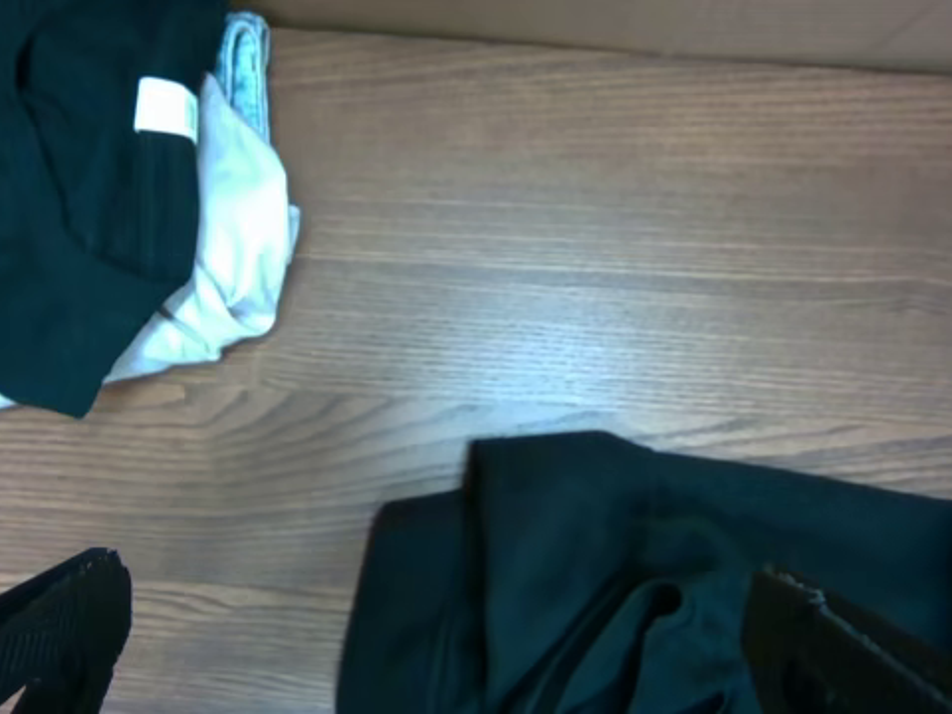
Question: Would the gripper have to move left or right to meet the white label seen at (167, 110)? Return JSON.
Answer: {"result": "left"}

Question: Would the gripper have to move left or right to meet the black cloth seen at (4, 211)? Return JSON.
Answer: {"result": "left"}

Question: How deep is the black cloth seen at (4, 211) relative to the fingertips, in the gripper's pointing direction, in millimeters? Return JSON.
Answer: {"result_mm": 246}

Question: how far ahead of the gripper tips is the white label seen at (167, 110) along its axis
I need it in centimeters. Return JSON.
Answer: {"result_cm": 28}

